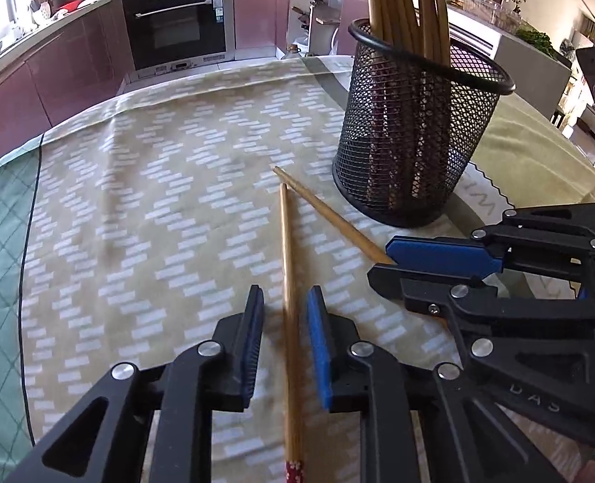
- Need depth of pixel (92, 237) from the camera. In centimeters, please.
- approx. 14 centimetres
- How far would I have to move to get from pixel (92, 237) to pixel (75, 78) in a straight line, in centimeters?
- approx. 135 centimetres
- i need the depth for pixel (521, 291)
In centimeters, please.
- approx. 14 centimetres
- Estimate the distance from the camera to pixel (75, 78). In centimeters, please.
- approx. 84 centimetres
- How far is pixel (212, 273) from pixel (471, 214), in centimeters?
- approx. 17 centimetres
- If you measured straight from pixel (336, 259) to pixel (398, 67) with a ruler, what would you get, in centimeters?
- approx. 10 centimetres
- please estimate depth for pixel (212, 273)
In centimeters, please.
- approx. 14 centimetres
